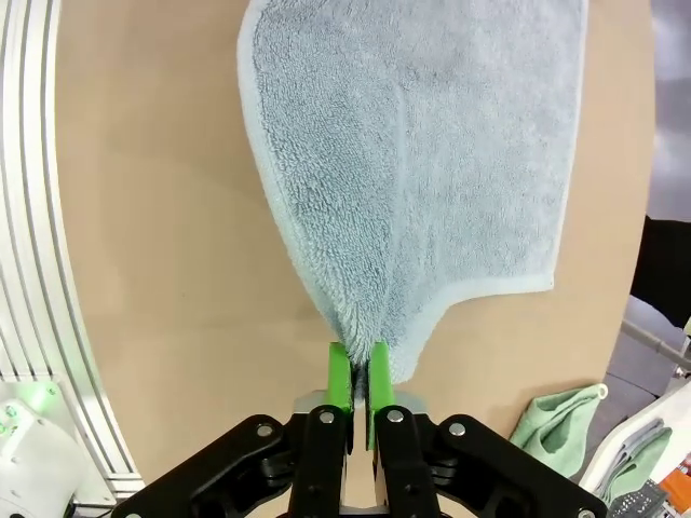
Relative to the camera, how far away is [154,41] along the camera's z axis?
201 mm

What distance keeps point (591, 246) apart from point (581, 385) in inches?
8.23

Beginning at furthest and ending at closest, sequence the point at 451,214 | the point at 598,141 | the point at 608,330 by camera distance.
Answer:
the point at 608,330, the point at 598,141, the point at 451,214

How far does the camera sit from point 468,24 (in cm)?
24.5

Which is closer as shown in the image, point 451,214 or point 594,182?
point 451,214

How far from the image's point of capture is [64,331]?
36.1 centimetres

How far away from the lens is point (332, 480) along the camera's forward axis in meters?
0.078

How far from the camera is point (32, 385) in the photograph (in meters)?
0.361

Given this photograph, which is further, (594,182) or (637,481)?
(637,481)

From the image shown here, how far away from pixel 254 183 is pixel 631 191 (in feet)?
1.344

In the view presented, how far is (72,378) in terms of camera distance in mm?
380

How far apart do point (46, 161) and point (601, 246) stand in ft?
1.974

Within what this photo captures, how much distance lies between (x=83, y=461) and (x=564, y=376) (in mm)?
647

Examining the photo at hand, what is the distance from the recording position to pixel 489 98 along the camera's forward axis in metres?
0.273

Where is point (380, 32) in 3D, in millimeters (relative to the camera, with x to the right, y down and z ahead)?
(22, -149, 218)

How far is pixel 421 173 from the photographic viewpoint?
271mm

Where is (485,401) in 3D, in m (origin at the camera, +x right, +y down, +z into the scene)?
(0.150, 0.148, 0.387)

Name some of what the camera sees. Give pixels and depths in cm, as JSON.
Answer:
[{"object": "mint green towel", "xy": [555, 425], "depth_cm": 42.2}, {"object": "metal frame rail", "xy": [28, 269], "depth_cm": 33.0}]
